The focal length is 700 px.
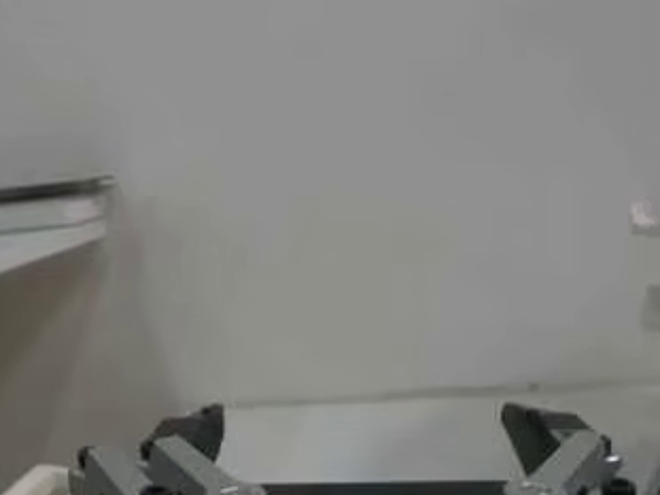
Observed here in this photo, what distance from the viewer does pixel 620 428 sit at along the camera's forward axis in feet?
1.963

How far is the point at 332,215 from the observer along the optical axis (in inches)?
27.63

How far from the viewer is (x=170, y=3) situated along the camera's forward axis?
0.685 m

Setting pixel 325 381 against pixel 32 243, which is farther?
pixel 325 381

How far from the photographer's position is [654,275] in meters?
0.673

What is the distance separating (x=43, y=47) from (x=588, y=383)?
644 mm

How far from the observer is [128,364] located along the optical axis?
0.759m

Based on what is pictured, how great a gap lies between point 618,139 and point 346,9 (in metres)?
0.282

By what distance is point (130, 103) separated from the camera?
707 mm

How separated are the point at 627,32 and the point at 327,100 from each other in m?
0.280

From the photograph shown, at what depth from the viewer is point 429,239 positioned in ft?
2.276

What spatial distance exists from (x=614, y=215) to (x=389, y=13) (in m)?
0.286

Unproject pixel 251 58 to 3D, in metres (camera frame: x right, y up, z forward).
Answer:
(-0.077, 0.184, 0.685)

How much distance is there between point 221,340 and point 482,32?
402 millimetres

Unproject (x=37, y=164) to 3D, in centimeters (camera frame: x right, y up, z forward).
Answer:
(-30.7, 8.7, 73.1)

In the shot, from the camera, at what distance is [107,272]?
2.440ft

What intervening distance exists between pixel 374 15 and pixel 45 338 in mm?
488

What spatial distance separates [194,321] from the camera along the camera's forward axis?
2.431 ft

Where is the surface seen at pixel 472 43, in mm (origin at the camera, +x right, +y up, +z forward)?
(132, 190, 657)
